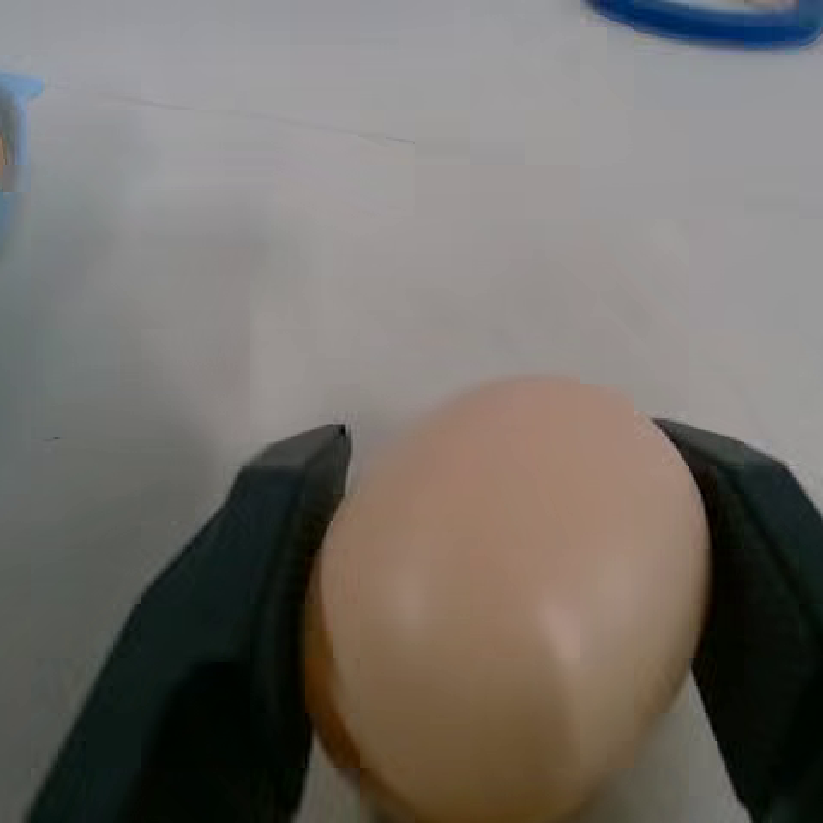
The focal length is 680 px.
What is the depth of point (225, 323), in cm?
15.0
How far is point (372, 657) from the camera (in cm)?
6.1
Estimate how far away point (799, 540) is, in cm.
6.4
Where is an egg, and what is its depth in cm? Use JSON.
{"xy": [506, 599], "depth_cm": 6.0}
